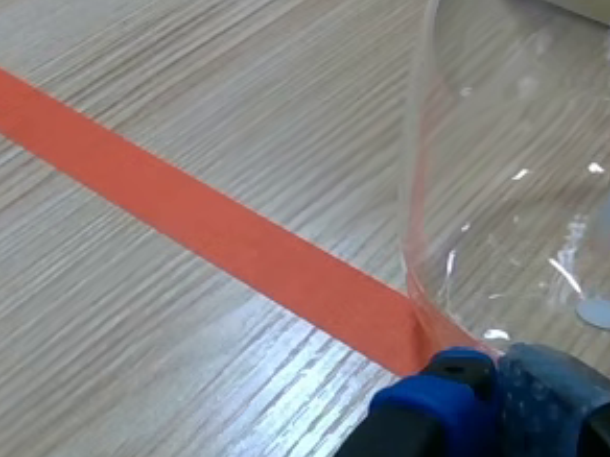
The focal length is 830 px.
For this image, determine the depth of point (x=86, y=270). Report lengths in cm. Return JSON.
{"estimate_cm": 21.5}
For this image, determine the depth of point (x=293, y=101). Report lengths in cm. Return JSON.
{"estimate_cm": 25.7}
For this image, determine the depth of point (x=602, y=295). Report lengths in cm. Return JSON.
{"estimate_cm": 19.2}
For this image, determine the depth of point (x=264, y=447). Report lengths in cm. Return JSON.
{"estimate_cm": 17.3}
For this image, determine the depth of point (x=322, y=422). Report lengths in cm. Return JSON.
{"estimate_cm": 17.5}
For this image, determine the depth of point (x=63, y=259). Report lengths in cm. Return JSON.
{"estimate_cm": 21.8}
